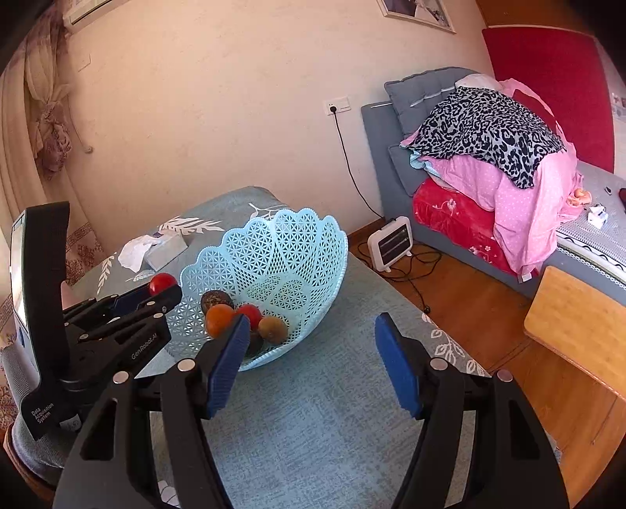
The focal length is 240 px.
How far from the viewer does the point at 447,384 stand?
0.196 feet

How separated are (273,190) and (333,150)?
448mm

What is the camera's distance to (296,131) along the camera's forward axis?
1217 mm

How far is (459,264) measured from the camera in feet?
3.864

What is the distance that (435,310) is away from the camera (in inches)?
40.02

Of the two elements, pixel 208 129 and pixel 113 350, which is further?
pixel 208 129

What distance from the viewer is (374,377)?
6.08 inches

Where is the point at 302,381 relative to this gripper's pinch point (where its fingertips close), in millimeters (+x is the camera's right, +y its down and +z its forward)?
(-7, 62, 43)

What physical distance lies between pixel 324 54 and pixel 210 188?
1.052 metres

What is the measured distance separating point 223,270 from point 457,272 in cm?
124.9

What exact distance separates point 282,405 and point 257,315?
95 millimetres

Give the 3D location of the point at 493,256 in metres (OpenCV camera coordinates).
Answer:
(0.882, -0.002, 0.909)

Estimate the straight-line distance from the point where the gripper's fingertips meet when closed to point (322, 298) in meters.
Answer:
0.097

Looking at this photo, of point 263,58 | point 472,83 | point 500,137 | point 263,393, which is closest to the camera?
point 263,393

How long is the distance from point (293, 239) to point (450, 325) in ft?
3.152

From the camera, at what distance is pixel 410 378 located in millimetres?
68

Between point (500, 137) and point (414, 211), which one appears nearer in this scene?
point (500, 137)

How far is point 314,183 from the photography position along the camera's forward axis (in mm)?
1385

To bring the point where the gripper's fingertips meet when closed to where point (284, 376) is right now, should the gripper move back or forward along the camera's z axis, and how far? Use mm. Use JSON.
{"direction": "forward", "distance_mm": 54}

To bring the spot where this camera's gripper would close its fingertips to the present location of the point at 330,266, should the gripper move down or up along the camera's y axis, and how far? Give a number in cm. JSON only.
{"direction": "up", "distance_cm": 2.6}

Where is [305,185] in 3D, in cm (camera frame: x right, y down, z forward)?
(-2.5, -41.7, 136.8)

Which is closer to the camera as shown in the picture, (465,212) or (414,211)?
(465,212)

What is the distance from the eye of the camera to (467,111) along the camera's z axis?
937mm

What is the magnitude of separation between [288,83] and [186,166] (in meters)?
0.709

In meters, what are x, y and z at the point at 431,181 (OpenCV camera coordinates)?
(0.695, -0.433, 1.208)

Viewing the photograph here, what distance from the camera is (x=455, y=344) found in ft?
0.557

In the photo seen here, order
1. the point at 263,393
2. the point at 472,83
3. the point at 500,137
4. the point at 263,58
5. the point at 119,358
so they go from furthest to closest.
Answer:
the point at 472,83, the point at 263,58, the point at 500,137, the point at 263,393, the point at 119,358
